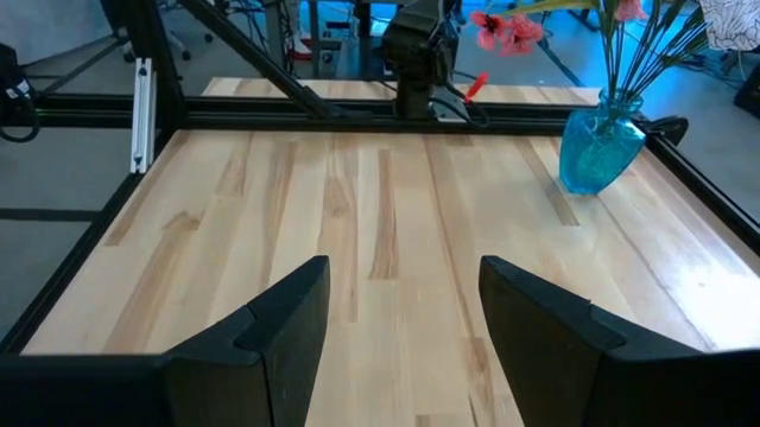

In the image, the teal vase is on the right.
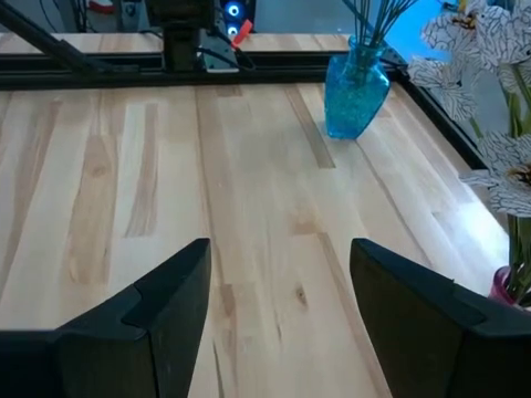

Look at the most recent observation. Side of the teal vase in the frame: right.
